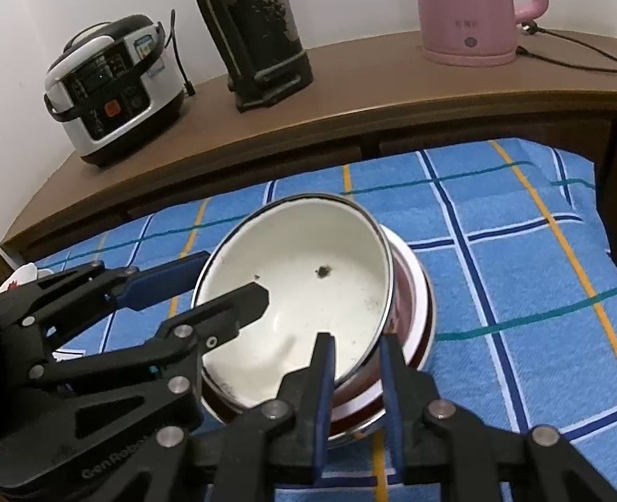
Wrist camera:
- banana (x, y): not in this picture
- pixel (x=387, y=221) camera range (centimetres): 27.3
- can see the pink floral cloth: no
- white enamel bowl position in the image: (x=301, y=278)
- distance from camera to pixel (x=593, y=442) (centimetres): 11.4
